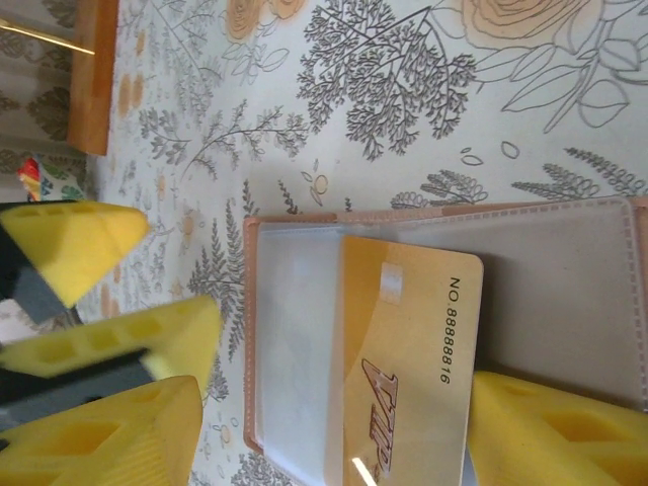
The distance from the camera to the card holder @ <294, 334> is 0.153 meters.
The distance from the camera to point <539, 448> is 0.062 meters.
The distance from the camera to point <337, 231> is 0.137 meters.
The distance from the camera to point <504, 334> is 0.095 meters.
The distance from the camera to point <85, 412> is 0.073 meters.
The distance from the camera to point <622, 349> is 0.078 meters.
